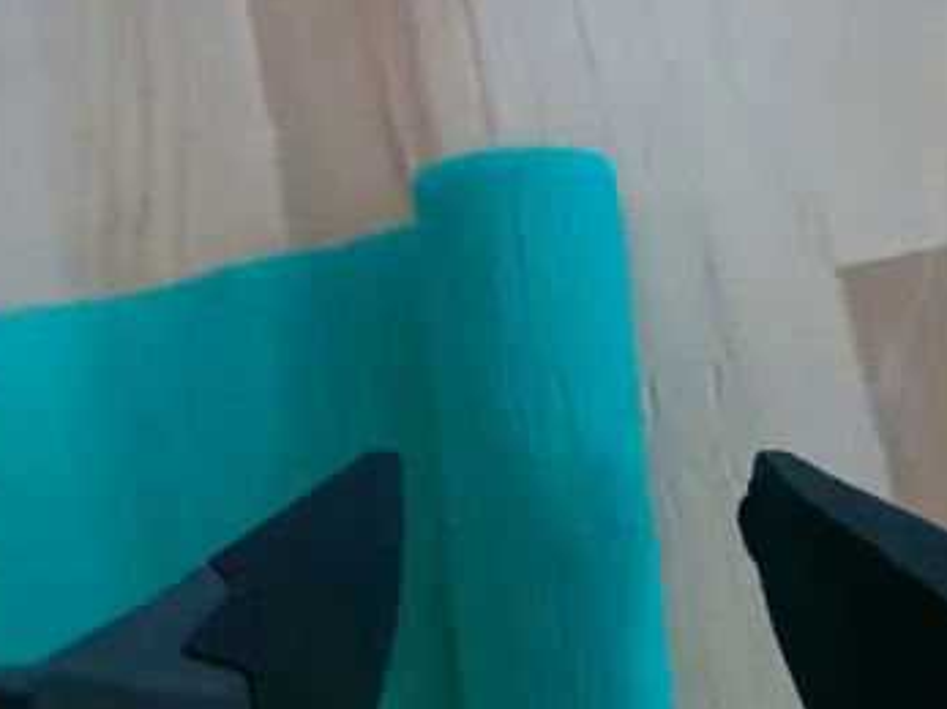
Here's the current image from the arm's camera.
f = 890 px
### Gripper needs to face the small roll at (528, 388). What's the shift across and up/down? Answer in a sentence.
Lining up the fingers on the small roll at (528, 388) means moving them 0.7 cm left and 0.8 cm up.

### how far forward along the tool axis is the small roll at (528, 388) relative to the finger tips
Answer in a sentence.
The approach depth from the fingertips to the small roll at (528, 388) is about 1.1 cm.

